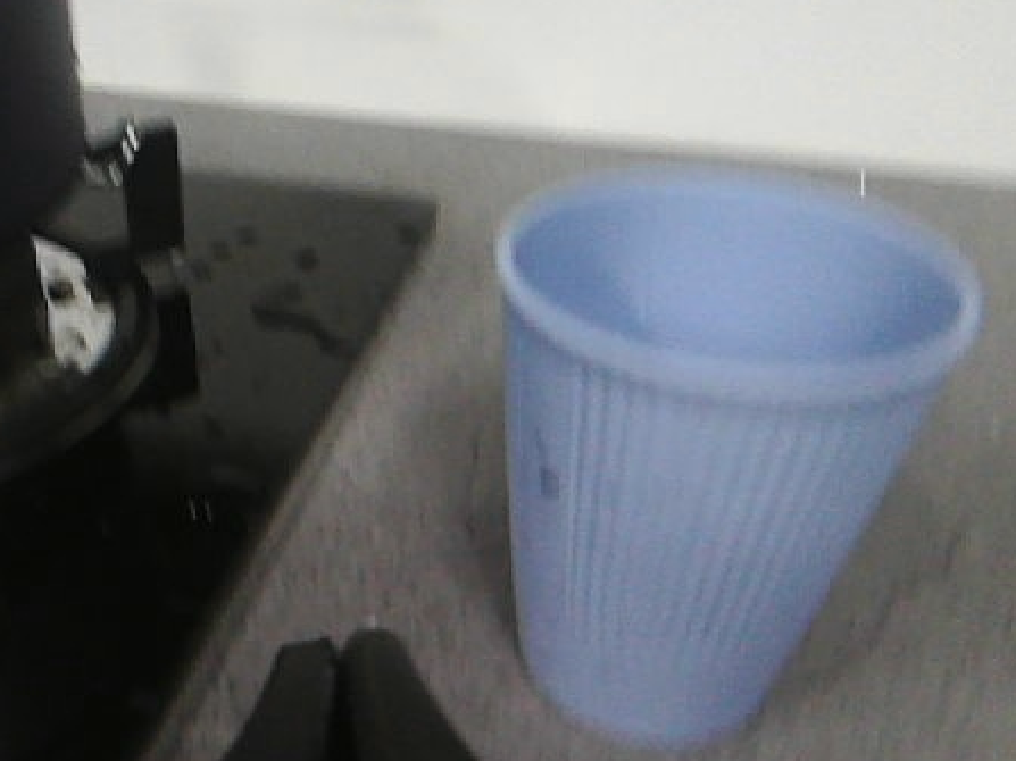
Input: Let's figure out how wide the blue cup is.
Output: 75 millimeters
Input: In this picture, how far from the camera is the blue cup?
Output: 183 millimeters
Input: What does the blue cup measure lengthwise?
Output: 117 millimeters
